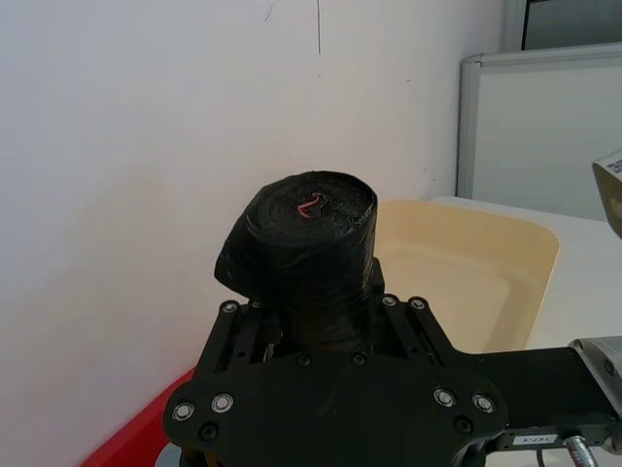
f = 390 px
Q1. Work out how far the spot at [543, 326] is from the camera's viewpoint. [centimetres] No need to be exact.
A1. 44

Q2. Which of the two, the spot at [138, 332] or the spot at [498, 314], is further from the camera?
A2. spot at [498, 314]

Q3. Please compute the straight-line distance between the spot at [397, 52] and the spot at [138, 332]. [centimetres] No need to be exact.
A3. 54

